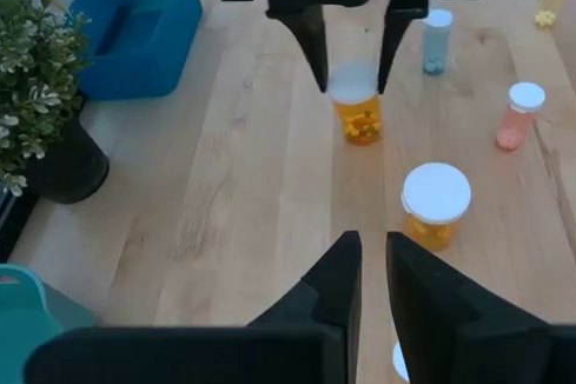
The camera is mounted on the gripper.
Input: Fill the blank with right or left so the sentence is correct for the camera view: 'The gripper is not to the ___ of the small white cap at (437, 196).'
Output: right
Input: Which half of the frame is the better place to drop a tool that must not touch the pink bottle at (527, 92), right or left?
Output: left
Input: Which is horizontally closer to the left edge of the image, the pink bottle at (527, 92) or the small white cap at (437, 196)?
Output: the small white cap
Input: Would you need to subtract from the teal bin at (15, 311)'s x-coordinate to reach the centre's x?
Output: no
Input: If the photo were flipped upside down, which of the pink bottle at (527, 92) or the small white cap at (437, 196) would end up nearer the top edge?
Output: the small white cap
